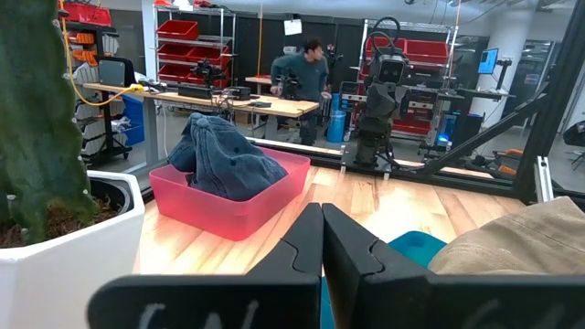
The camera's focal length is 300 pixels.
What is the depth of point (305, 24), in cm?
497.9
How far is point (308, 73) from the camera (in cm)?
280.7
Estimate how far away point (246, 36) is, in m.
5.195
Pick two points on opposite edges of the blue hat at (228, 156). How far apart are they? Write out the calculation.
Actual span ≈ 11.4 cm
Opposite edges: (200, 189), (244, 138)
Apparent span = √((244 - 200)² + (189 - 138)²) = 67 px
